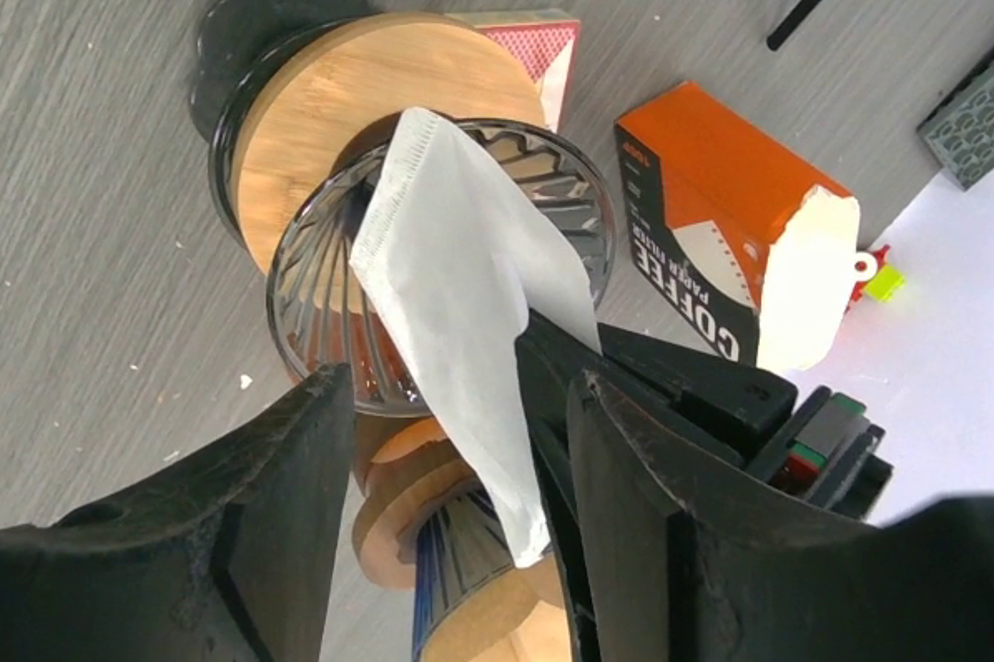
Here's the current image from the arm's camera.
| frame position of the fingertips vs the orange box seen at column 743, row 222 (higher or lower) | Lower. |
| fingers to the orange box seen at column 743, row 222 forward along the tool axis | 16.8 centimetres. |
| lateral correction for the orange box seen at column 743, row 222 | Right. |
